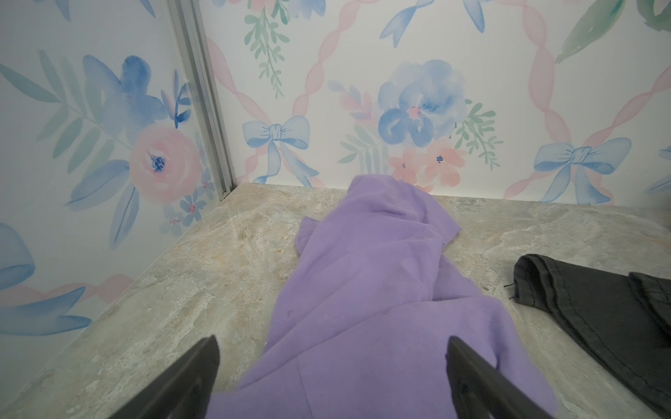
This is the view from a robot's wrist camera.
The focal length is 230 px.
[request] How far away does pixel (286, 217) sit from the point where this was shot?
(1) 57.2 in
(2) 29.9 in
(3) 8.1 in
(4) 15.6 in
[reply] (4)
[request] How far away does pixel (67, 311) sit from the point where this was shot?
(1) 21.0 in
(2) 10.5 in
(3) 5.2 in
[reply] (2)
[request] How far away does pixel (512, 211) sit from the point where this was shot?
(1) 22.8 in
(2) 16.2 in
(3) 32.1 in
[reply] (2)
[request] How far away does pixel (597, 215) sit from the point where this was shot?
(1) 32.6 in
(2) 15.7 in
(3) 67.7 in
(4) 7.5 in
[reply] (2)
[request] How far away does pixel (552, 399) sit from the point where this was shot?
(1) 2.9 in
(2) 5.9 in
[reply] (2)
